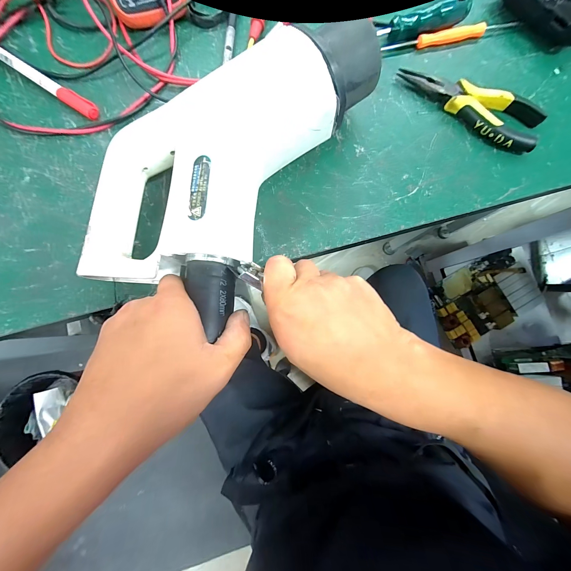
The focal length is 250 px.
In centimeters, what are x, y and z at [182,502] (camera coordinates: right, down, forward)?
(-38.3, 81.0, 92.9)

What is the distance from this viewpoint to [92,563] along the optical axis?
0.933 metres

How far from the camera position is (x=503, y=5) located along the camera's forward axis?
292 mm

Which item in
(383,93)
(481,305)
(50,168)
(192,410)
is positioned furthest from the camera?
(481,305)

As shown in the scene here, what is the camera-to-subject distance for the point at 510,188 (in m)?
0.259

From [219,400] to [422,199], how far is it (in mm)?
447

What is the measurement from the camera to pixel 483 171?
0.854 ft

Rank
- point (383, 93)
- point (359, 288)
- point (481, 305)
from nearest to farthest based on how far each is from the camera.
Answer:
point (359, 288)
point (383, 93)
point (481, 305)

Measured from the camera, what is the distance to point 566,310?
3.613 feet

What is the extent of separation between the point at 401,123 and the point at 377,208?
0.337ft

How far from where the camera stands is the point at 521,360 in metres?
0.699

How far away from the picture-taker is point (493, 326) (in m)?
0.792

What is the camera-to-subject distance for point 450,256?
2.733 feet

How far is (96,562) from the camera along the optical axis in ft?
3.069

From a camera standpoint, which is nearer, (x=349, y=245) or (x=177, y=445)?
(x=349, y=245)

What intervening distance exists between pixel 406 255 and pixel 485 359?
446 millimetres

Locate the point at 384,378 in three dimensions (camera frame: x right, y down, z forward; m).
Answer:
(0.062, 0.058, 0.155)

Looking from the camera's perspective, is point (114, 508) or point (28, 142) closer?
point (28, 142)

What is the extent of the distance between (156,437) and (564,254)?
1.617 meters

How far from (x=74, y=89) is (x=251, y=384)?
452mm

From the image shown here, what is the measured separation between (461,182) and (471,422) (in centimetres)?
22.9

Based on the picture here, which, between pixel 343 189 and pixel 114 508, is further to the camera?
pixel 114 508

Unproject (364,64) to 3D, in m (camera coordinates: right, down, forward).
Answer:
(0.064, -0.180, 0.202)
